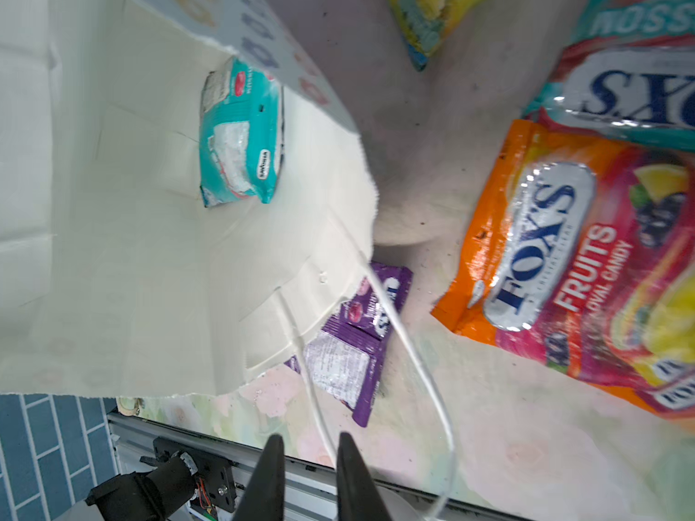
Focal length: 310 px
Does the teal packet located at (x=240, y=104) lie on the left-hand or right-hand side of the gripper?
left
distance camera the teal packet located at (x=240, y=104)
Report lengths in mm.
273
